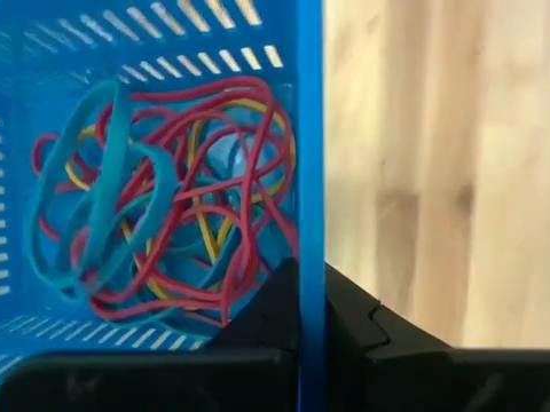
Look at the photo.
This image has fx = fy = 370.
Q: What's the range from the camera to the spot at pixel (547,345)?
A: Along the camera's viewing axis, the spot at pixel (547,345) is 0.296 m out.
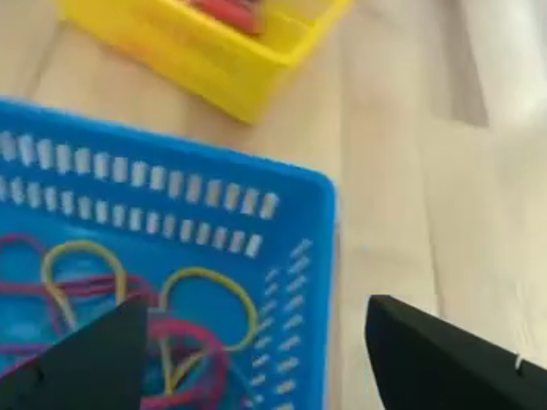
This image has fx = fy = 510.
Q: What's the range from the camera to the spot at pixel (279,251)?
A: Along the camera's viewing axis, the spot at pixel (279,251) is 0.203 m out.
